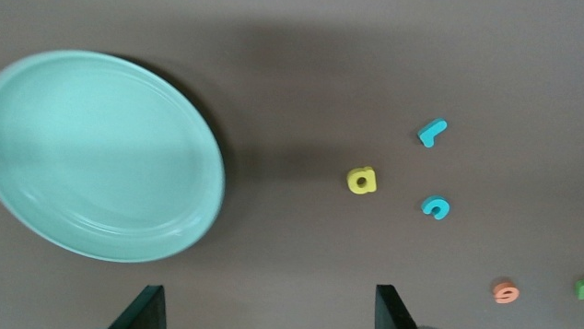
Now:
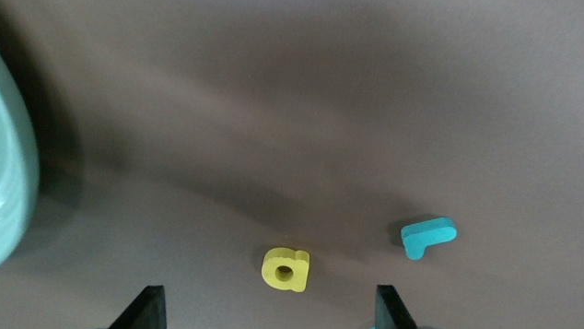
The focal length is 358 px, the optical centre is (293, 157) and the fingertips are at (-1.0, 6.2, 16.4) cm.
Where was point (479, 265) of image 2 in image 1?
[468, 138]
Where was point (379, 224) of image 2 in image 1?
[404, 133]
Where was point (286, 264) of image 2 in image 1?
[361, 176]
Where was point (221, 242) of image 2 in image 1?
[321, 177]
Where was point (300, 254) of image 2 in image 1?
[367, 168]
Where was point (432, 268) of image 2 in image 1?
[442, 148]
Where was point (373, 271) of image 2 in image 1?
[411, 162]
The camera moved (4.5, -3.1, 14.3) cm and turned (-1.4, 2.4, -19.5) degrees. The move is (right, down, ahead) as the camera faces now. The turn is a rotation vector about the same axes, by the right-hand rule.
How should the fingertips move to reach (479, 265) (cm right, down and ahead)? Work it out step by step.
In image 1: (468, 138)
Lens distortion: small
Corrected for the turn = (468, 138) rotated by (1.4, -2.4, 19.5) degrees = (448, 186)
Disparity in y = 186 - 265 = -79 px
Pixels from centre = 186 - 157 = 29 px
Depth = (focal length · move down - pixels from centre · move ahead) / disparity = (358 · (-3.1) - 29 · 14.3) / (-79) = (-1109.8 - 414.7) / (-79) = -1524.5 / (-79) = 19.3 cm
Right of the camera = (x - centre x) · depth / focal length = (479 - 293) · 19.3 / 358 = 10.0 cm
Down from the camera = (y - centre y) · depth / focal length = (265 - 157) · 19.3 / 358 = 5.8 cm
Offset = (right, down, depth) - fingertips = (10.0, 5.8, 19.3) - (-1.0, 6.2, 16.4) = (11.0, -0.4, 2.9) cm
Would closing now pinch that exact spot? no
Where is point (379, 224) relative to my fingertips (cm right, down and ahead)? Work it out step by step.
In image 1: (404, 133)
Lens distortion: small
Corrected for the turn = (404, 133) rotated by (1.4, -2.4, 19.5) degrees = (391, 160)
Disparity in y = 160 - 224 = -64 px
Pixels from centre = 160 - 157 = 3 px
Depth = (focal length · move down - pixels from centre · move ahead) / disparity = (358 · (-3.1) - 3 · 14.3) / (-64) = (-1109.8 - 42.9) / (-64) = -1152.7 / (-64) = 18.0 cm
Right of the camera = (x - centre x) · depth / focal length = (379 - 293) · 18.0 / 358 = 4.3 cm
Down from the camera = (y - centre y) · depth / focal length = (224 - 157) · 18.0 / 358 = 3.4 cm
Offset = (right, down, depth) - fingertips = (4.3, 3.4, 18.0) - (-1.0, 6.2, 16.4) = (5.3, -2.8, 1.6) cm
Would closing now pinch that exact spot? no
